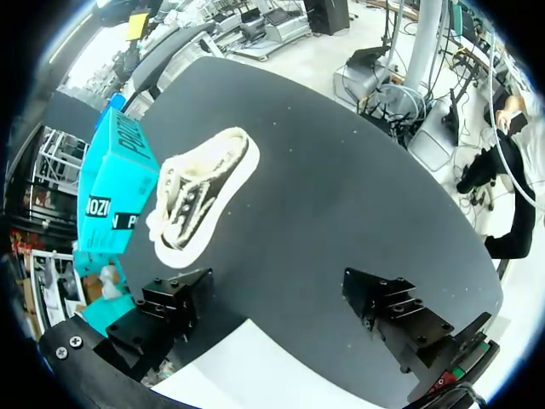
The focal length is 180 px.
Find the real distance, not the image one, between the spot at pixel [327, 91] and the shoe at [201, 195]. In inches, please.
51.7
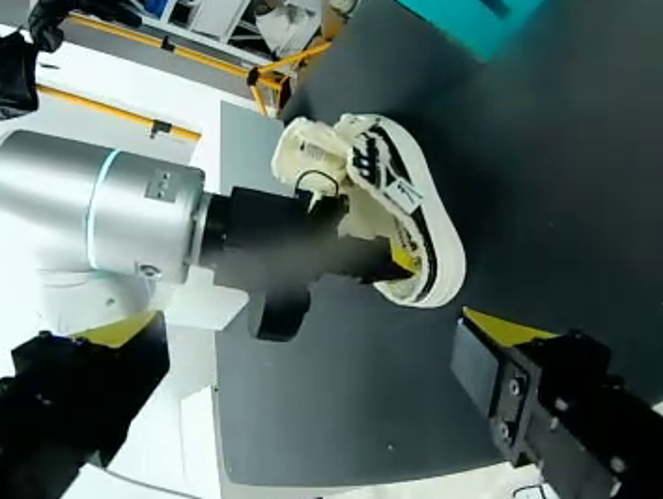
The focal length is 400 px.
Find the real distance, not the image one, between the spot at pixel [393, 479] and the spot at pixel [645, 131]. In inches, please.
15.8
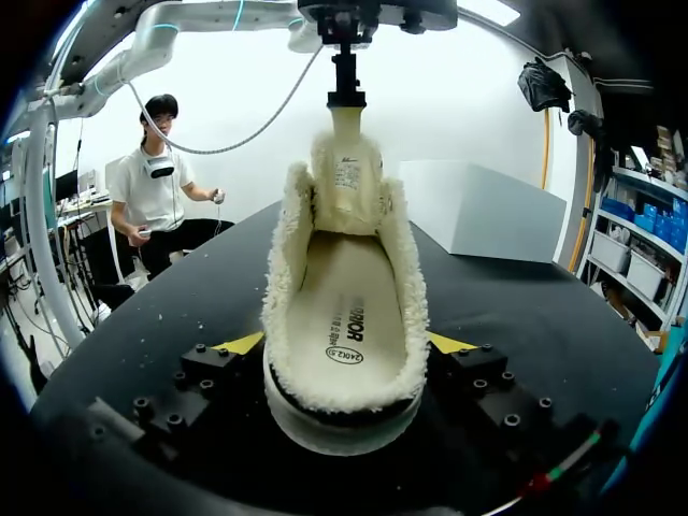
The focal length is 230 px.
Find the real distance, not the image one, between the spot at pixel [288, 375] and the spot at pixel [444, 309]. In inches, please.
6.2
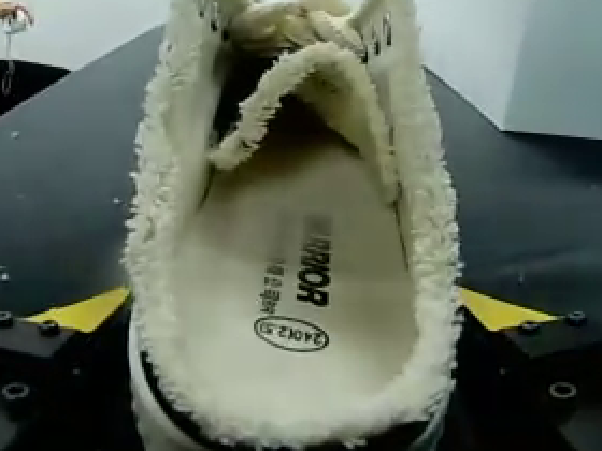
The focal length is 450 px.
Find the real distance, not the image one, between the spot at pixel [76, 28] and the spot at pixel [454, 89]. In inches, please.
53.3
